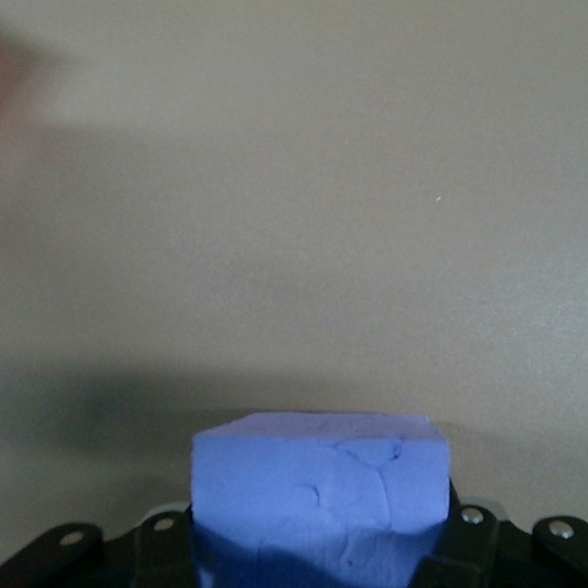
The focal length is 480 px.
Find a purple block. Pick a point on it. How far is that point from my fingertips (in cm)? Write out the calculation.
Where the fingertips would meet: pixel (335, 468), depth ≈ 16.4 cm
Purple block: pixel (312, 501), depth ≈ 10.6 cm
Forward = object depth - fingertip depth = 10.6 - 16.4 = -5.8 cm
Right of the fingertips ≈ -0.1 cm
Down from the fingertips ≈ -1.3 cm
Distance = √(forward² + right² + down²) = √((-5.8)² + (-0.1)² + (-1.3)²) = 5.9 cm
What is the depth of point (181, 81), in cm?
22.1
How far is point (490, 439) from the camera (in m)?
0.189
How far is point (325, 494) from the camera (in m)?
0.106
